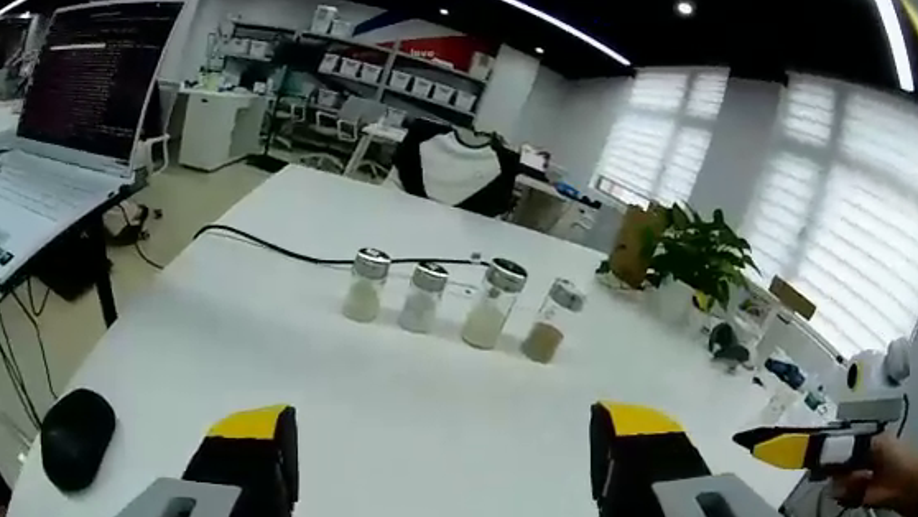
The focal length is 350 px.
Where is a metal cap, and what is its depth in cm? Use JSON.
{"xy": [504, 275], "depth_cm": 44.0}
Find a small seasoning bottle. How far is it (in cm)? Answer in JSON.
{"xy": [372, 264], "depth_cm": 41.4}
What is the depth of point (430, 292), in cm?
44.5
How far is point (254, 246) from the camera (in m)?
0.508
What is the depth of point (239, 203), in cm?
62.7
